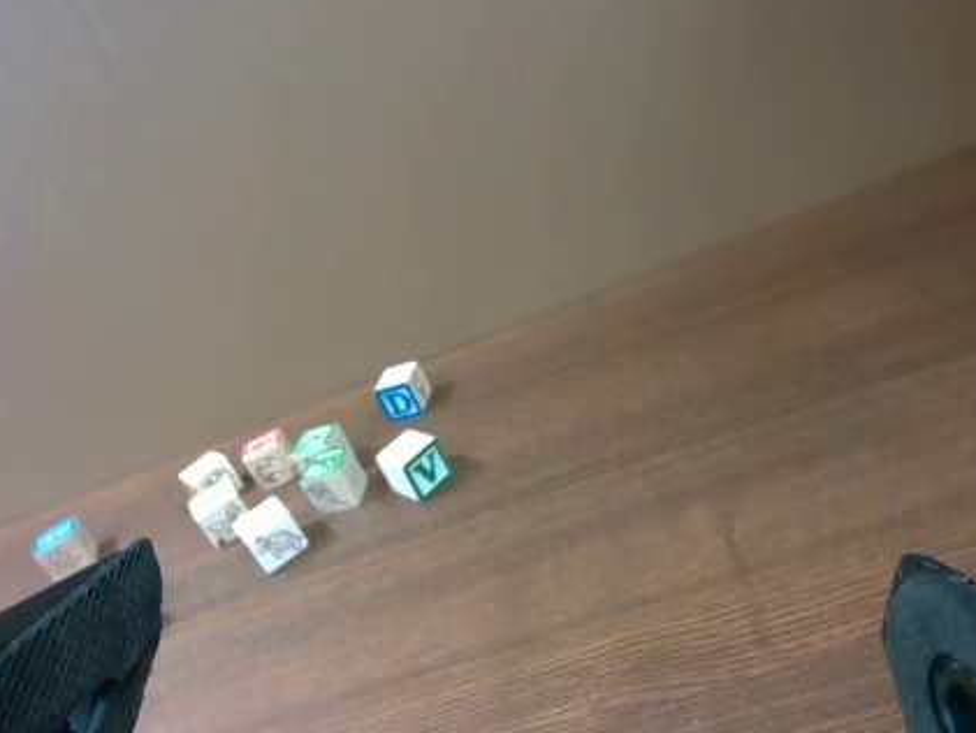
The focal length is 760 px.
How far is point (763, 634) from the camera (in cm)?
29.1
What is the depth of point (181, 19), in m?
0.52
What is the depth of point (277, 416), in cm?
65.5
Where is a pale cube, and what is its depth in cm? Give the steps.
Position in the image: (265, 525)
Edge pixels: (253, 509), (289, 560)
Span in the image = √((289 - 253)² + (560 - 509)²) = 62 px
Real span ≈ 3.8 cm
Depth = focal length · real span / span in the image = 760 · 3.8 / 62 = 46.6 cm
